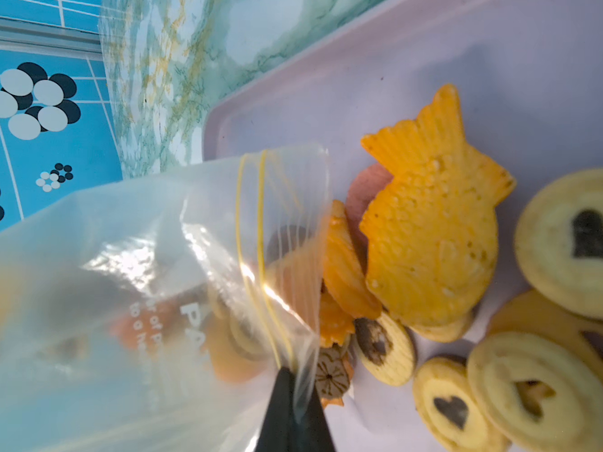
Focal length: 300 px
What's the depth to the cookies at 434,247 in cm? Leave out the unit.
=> 8
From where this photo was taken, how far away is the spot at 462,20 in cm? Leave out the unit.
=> 9
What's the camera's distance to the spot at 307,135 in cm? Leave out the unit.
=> 15
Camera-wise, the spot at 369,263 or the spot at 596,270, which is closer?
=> spot at 596,270
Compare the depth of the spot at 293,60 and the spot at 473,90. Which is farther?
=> spot at 293,60
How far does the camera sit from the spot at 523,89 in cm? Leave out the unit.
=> 9
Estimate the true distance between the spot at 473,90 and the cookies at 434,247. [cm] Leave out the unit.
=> 5
